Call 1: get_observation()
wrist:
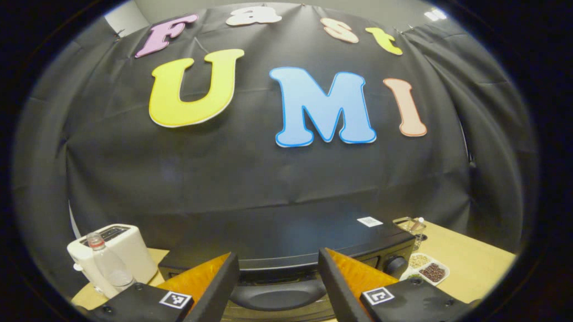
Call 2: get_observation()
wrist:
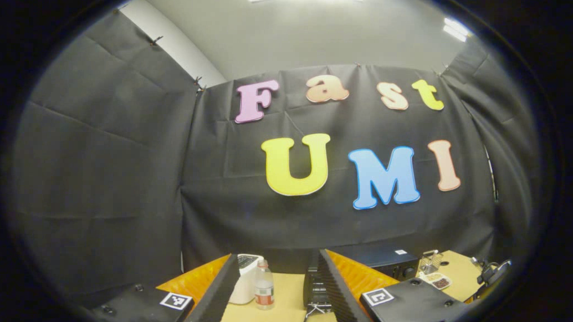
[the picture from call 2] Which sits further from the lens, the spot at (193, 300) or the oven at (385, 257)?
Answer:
The oven at (385, 257)
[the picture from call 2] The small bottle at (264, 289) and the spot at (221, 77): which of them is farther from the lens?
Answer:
The spot at (221, 77)
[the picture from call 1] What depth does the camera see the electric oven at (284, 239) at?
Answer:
About 23.0 centimetres
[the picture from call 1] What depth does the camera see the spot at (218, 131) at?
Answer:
About 49.9 centimetres
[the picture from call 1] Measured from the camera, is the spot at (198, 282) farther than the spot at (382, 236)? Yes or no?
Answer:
No
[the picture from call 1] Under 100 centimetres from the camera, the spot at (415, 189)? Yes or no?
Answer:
Yes
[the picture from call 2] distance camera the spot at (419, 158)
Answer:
About 77.0 centimetres
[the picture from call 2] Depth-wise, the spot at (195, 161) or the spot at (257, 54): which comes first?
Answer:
The spot at (195, 161)
